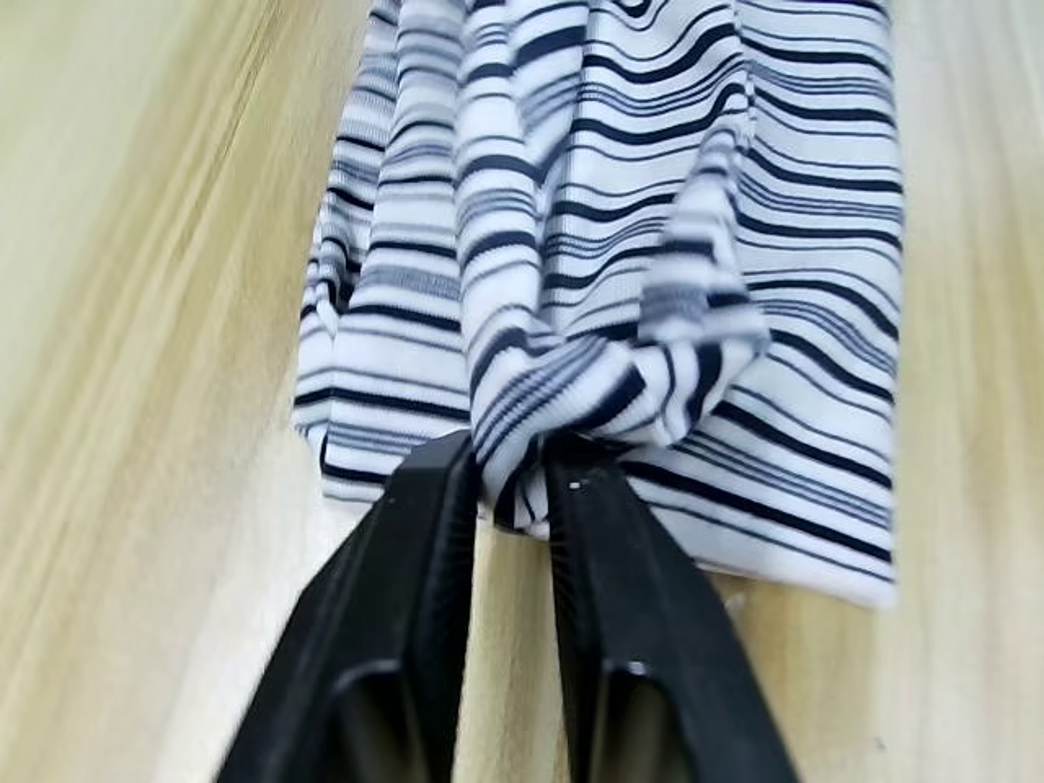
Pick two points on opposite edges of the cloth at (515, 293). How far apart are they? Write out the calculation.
Actual size ≈ 15.6 cm
Edges: (306, 289), (898, 303)
Apparent size = √((898 − 306)² + (303 − 289)²) = 592 px
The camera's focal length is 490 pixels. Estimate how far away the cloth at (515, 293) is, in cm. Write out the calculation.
Distance = focal length × actual size ÷ apparent size = 490 × 15.6 ÷ 592 = 12.9 cm
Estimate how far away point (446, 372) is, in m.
0.117
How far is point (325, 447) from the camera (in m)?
0.120
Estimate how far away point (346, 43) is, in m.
0.171
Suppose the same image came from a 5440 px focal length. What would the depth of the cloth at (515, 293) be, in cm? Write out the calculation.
Distance = focal length × actual size ÷ apparent size = 5440 × 15.6 ÷ 592 = 143.4 cm
